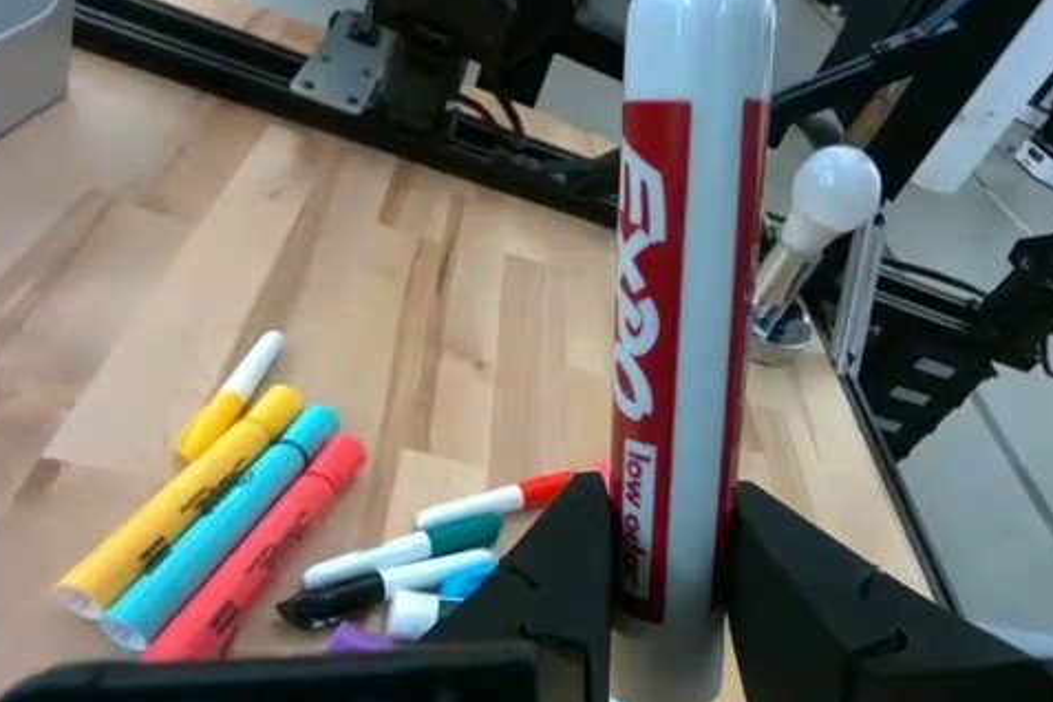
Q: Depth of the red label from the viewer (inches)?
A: 3.4 inches.
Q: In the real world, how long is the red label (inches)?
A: 2.5 inches.
